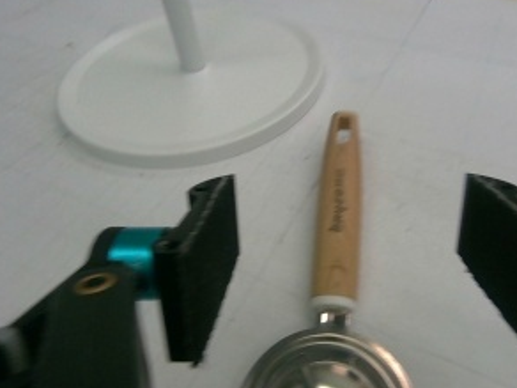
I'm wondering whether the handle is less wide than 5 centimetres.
Yes.
